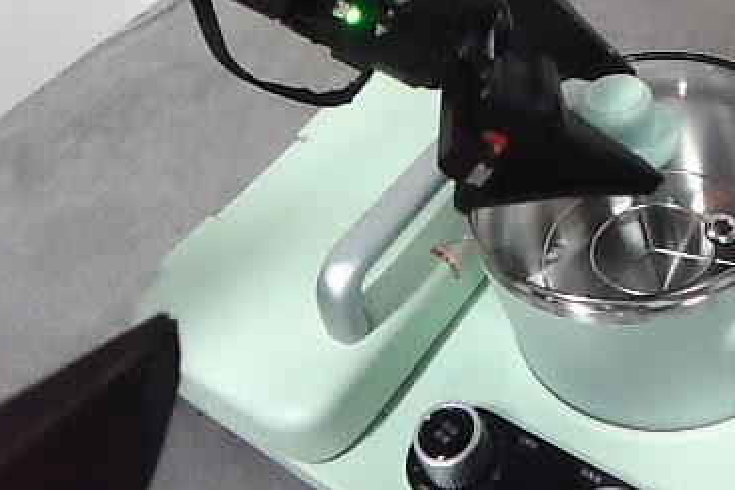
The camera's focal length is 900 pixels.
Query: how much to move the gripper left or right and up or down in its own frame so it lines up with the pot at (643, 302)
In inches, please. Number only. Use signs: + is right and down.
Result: 2, 5
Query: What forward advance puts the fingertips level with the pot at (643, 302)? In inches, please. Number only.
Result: 8
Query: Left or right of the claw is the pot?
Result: right
